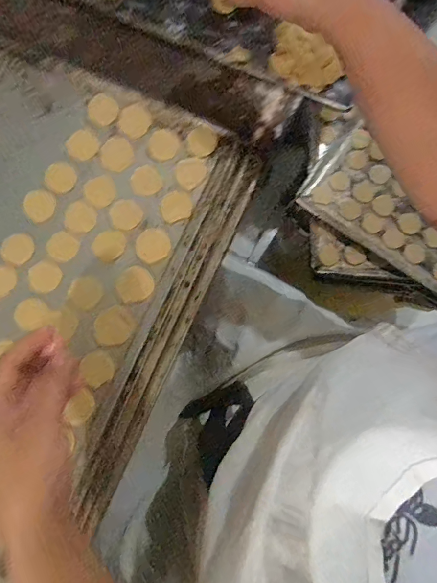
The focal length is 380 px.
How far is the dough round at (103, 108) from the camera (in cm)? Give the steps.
Opposite edges: (103, 93), (103, 126)
Actual size: about 3.4 cm
Size in pixels = 126 - 93 = 33 px
Depth = focal length * actual size / size in pixels = 380 * 3.4 / 33 = 39.2 cm
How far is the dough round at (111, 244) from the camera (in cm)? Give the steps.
Opposite edges: (91, 245), (126, 245)
Actual size: about 3.3 cm
Size in pixels = 126 - 91 = 35 px
Depth = focal length * actual size / size in pixels = 380 * 3.3 / 35 = 35.8 cm
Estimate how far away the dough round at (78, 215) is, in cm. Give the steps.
Opposite edges: (64, 217), (97, 217)
Actual size: about 3.3 cm
Size in pixels = 97 - 64 = 33 px
Depth = focal length * actual size / size in pixels = 380 * 3.3 / 33 = 38.0 cm
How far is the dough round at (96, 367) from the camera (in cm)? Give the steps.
Opposite edges: (83, 379), (112, 359)
Actual size: about 3.2 cm
Size in pixels = sqrt((112 - 83)^2 + (379 - 359)^2) = 35 px
Depth = focal length * actual size / size in pixels = 380 * 3.2 / 35 = 34.7 cm
